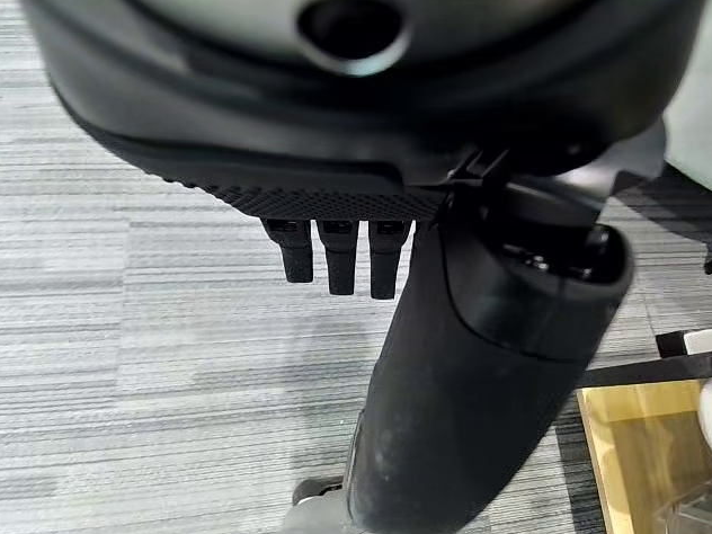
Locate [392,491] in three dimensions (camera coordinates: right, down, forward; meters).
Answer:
(0.010, 0.062, 0.092)

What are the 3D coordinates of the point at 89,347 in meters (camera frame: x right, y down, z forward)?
(-0.412, 0.126, 0.547)

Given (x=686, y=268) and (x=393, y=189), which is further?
(x=686, y=268)

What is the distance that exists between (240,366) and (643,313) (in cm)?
74.1

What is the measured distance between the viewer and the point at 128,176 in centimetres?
63.1

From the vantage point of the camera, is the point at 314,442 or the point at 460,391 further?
the point at 314,442

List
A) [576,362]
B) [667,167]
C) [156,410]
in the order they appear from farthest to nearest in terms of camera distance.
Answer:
[667,167] → [156,410] → [576,362]

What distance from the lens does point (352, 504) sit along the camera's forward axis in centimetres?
11.0

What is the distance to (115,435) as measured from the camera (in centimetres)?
51.7

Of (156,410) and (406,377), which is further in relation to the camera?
(156,410)

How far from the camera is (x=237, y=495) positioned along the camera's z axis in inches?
19.86

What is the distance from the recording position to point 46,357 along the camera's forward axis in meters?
0.539

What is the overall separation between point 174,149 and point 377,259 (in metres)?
0.105

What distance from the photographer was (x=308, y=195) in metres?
0.077

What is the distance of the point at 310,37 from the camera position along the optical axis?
4.6 cm

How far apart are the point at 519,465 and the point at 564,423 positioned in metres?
0.639

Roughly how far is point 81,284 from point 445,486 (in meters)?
0.672

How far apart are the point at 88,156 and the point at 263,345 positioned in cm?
46.5

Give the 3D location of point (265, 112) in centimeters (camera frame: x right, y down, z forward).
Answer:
(-1.4, -2.4, 5.4)

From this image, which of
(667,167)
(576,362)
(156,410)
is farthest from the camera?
(667,167)

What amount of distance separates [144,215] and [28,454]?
1.293 ft

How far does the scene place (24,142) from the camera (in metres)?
0.641

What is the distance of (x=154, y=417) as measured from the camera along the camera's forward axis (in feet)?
1.727
